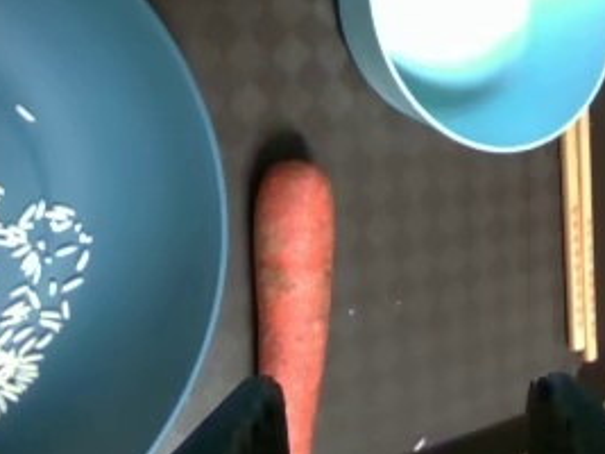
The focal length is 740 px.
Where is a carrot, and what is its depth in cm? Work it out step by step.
Position in the image: (291, 232)
Edge pixels: (259, 345), (325, 345)
Size in pixels = 325 - 259 = 66 px
Physical size ≈ 2.3 cm
Distance = focal length * physical size / size in pixels = 740 * 2.3 / 66 = 25.8 cm
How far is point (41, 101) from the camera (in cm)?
22.7
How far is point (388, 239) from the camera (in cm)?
30.5
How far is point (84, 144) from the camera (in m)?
0.23
